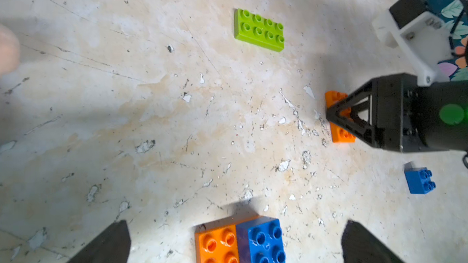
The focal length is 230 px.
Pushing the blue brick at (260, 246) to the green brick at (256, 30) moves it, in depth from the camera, farther
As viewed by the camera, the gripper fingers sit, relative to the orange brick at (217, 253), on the right.
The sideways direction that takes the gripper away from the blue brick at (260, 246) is left.
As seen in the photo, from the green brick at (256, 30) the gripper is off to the left.
